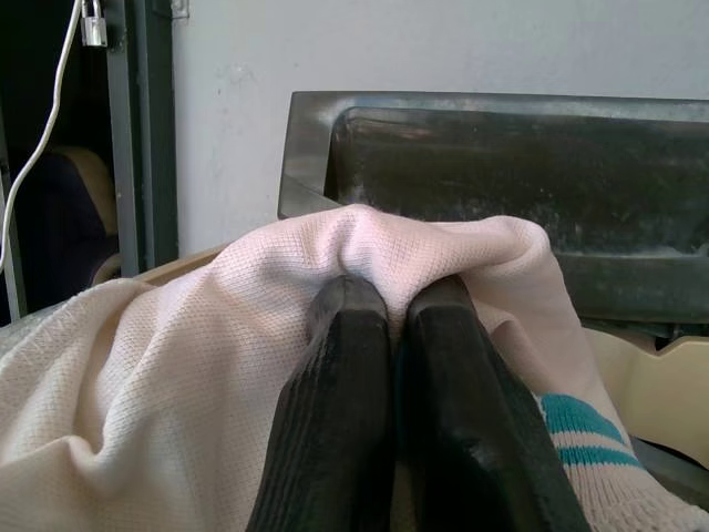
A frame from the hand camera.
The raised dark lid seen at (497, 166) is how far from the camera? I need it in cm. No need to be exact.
about 37 cm

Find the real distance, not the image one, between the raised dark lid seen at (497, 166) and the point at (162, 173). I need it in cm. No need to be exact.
about 57 cm

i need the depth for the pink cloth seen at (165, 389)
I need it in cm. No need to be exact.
about 8 cm

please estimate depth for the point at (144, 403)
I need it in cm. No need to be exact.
about 8 cm

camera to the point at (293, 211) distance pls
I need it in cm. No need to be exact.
about 44 cm

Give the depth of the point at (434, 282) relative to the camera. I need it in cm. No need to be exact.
about 8 cm

